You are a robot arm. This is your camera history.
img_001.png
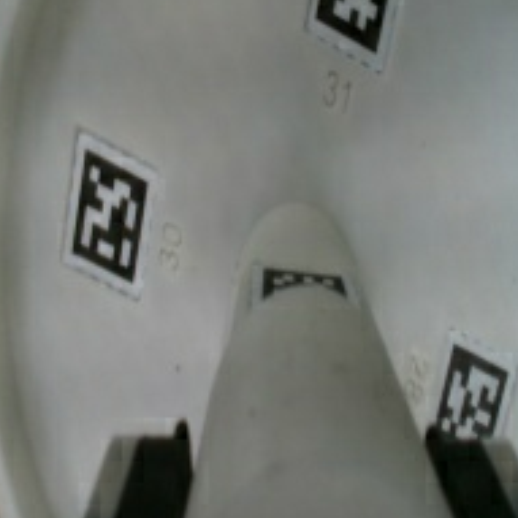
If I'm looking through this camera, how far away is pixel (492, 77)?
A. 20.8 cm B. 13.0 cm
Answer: B
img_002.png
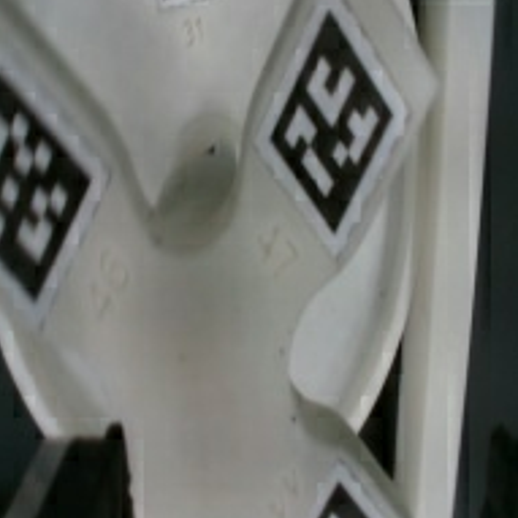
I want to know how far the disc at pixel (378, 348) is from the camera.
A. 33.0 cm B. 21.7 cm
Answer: B
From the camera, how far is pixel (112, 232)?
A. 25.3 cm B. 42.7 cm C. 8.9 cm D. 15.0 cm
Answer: C
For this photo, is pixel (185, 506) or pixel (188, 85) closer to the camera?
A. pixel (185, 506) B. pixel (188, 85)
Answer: A
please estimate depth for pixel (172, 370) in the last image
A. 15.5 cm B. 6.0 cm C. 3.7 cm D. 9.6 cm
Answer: D
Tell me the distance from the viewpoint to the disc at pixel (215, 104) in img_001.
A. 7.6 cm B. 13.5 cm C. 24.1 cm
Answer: B
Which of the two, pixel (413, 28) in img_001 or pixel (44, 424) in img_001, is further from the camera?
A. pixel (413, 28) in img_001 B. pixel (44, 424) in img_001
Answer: B
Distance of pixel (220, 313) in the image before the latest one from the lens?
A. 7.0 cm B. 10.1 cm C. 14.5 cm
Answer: C
